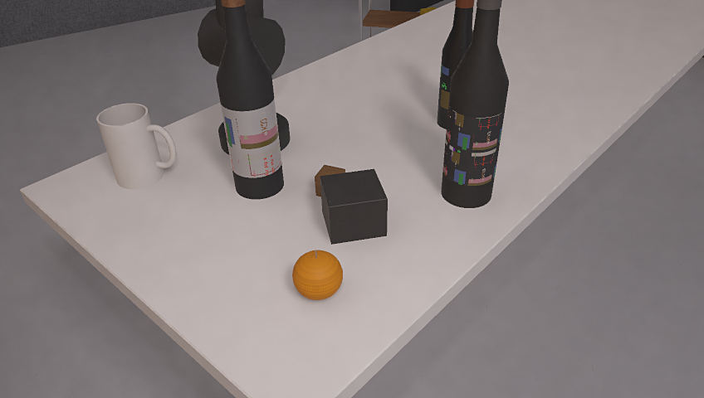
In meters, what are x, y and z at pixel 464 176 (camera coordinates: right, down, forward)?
(0.159, -0.032, 0.805)

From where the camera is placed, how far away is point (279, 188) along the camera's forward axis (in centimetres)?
87.7

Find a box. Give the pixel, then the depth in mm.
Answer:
(354, 206), 745 mm

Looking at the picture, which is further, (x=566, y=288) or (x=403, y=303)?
(x=566, y=288)

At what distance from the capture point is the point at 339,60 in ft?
4.21

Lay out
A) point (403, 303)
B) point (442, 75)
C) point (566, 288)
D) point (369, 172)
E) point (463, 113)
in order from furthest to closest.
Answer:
point (566, 288), point (442, 75), point (369, 172), point (463, 113), point (403, 303)

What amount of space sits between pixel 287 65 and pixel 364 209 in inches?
86.26

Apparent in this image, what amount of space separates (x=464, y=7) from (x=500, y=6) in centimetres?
22.8

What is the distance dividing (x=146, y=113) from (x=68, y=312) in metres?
0.91

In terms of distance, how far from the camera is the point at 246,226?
812mm

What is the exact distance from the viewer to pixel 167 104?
8.192 ft

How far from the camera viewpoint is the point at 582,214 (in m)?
1.81

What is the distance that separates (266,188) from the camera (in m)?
0.86

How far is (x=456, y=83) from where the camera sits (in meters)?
0.74

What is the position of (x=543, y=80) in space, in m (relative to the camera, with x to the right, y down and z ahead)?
(0.397, -0.245, 1.178)

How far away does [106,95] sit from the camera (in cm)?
258.4

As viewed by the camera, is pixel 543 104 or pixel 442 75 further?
pixel 543 104

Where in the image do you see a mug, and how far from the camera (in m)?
(134, 145), 0.852 m

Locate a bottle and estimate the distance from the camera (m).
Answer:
(476, 114), 0.745 m

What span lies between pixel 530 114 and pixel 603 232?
0.85m
